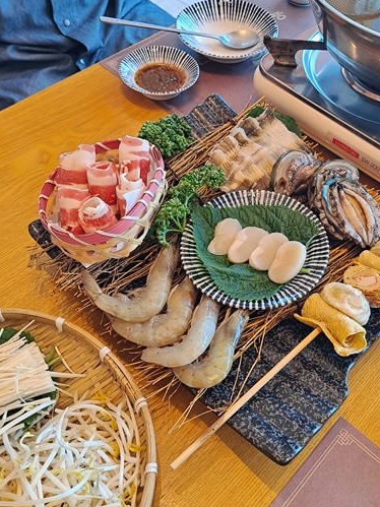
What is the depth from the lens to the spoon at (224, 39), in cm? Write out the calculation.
Edges: (101, 22), (259, 36)
Real size parallel to the image plane ≈ 22.8 cm
Size in the image = √((259 - 101)² + (36 - 22)²) = 159 px
Focal length ≈ 560 px
Depth = focal length · real size / size in the image = 560 · 22.8 / 159 = 80.3 cm
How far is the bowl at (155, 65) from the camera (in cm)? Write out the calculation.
Edges: (117, 73), (200, 73)
Real size parallel to the image plane ≈ 11.2 cm
Size in the image = 200 - 117 = 83 px
Depth = focal length · real size / size in the image = 560 · 11.2 / 83 = 75.6 cm
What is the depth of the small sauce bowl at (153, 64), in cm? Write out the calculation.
Edges: (117, 73), (200, 73)
Real size parallel to the image plane ≈ 11.2 cm
Size in the image = 200 - 117 = 83 px
Depth = focal length · real size / size in the image = 560 · 11.2 / 83 = 75.6 cm
